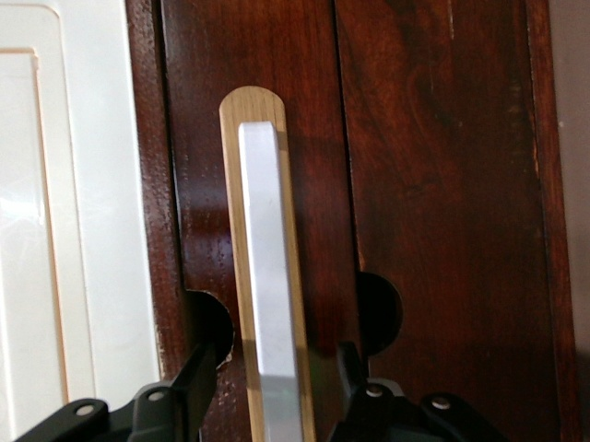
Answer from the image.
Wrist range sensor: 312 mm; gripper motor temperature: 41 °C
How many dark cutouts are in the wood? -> Two cutouts
Find the depth of point 30,351. -> approx. 0.157 m
Need to know if point 64,191 is further from the camera than the handle at pixel 268,277. Answer yes or no. -> yes
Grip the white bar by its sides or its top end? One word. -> Sides
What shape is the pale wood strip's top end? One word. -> Rounded
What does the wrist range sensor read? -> The wrist range sensor reads 312 mm.
